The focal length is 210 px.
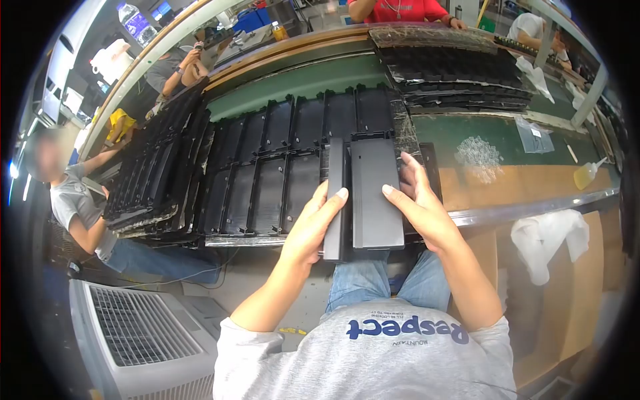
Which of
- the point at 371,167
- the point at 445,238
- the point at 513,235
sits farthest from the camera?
the point at 513,235

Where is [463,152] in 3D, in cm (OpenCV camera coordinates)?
(33.7, -13.1, 40.0)

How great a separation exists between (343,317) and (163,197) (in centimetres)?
38.9

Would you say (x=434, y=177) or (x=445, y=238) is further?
(x=434, y=177)

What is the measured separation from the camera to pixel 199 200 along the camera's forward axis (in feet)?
1.385

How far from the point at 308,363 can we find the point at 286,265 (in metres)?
0.125

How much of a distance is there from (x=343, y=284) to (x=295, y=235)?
369 mm

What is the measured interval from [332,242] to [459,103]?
0.468 meters

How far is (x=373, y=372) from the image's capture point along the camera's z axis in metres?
0.160

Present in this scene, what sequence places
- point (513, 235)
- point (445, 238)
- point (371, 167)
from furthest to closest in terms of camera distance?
point (513, 235), point (371, 167), point (445, 238)

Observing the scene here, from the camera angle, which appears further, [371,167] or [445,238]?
[371,167]

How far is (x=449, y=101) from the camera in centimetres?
37.9

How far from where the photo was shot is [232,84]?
0.751 m

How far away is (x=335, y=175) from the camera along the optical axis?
0.265m

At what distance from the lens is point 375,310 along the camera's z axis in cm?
27.0

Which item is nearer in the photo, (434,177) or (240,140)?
(434,177)

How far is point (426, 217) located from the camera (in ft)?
0.724

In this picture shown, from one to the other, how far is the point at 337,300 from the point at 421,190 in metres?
0.420

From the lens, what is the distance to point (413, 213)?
8.89 inches

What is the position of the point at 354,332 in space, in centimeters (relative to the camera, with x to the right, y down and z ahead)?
(4.0, 16.3, 22.6)

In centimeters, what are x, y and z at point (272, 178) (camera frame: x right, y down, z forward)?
(-10.8, -5.8, 41.5)

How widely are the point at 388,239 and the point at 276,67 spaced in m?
0.815

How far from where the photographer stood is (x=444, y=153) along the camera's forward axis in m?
0.412
